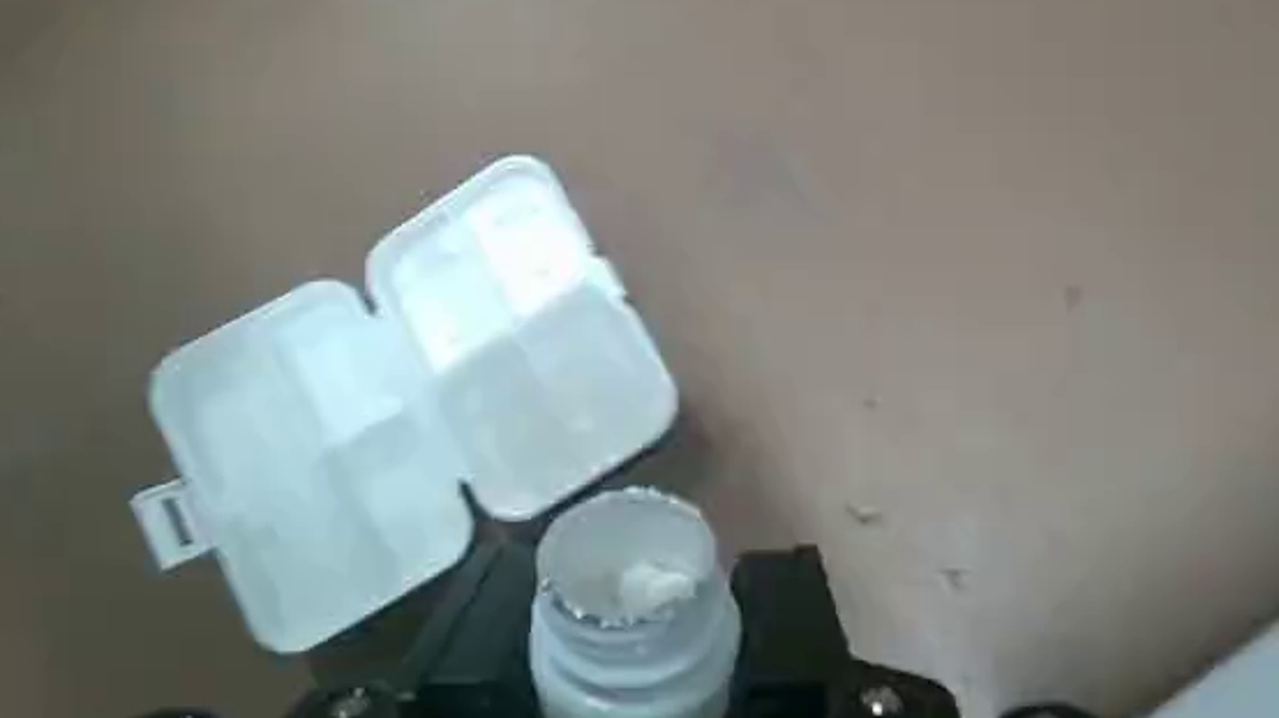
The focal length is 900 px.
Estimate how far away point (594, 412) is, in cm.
28.6
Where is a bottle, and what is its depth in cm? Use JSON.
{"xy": [633, 645], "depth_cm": 10.9}
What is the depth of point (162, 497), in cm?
27.8
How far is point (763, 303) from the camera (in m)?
0.310
